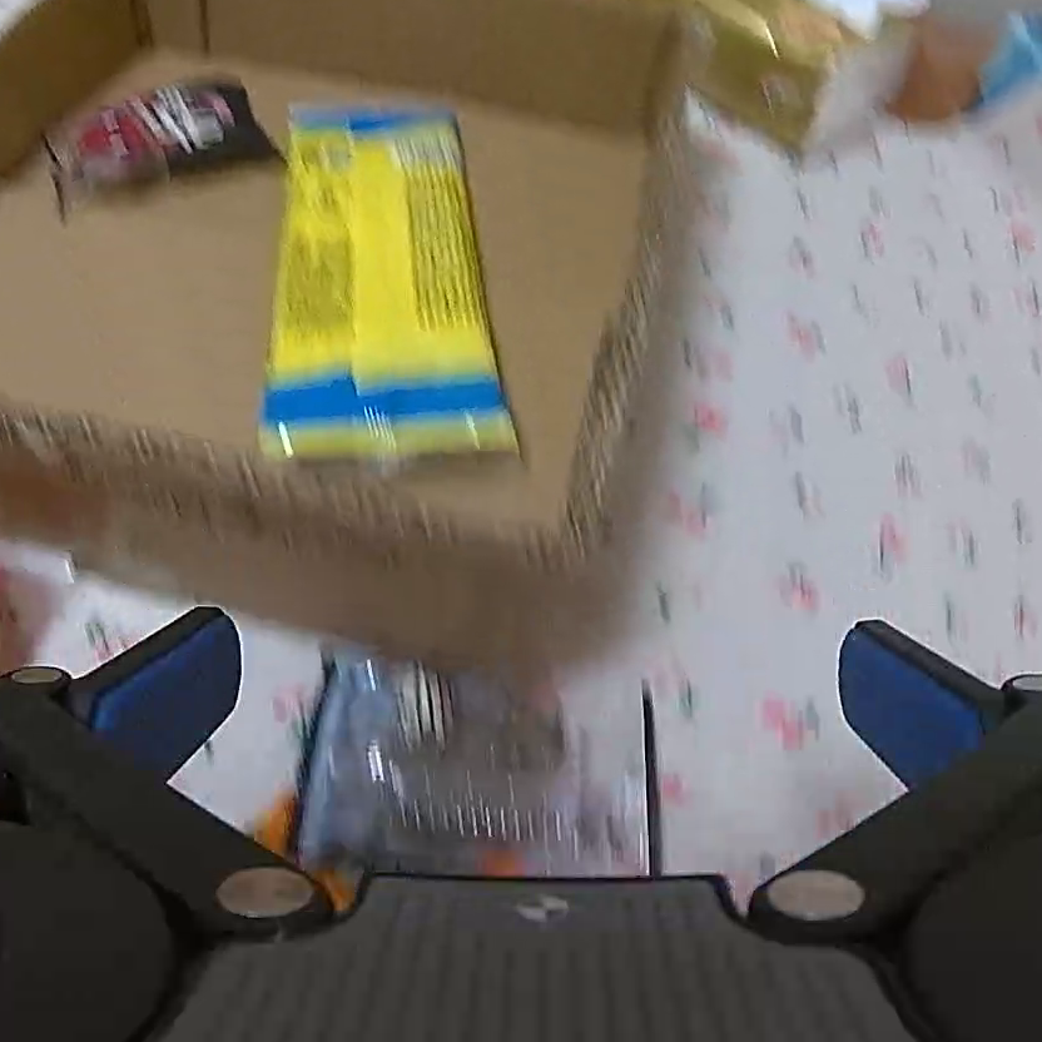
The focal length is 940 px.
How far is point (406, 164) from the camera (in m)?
0.333
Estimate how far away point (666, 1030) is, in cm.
4.4
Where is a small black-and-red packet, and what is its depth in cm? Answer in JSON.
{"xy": [157, 132], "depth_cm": 32.2}
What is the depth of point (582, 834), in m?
0.224
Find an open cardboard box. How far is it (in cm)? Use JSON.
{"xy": [175, 476], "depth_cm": 18.6}
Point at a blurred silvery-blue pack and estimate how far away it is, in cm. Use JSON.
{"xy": [451, 752], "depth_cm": 21.8}
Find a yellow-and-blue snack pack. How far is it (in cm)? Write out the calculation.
Pixel: (382, 288)
Edges: (276, 284), (484, 284)
Apparent span = 484 − 276 = 208 px
Physical span ≈ 6.6 cm
Distance = focal length × physical span / apparent span = 940 × 6.6 / 208 = 29.8 cm
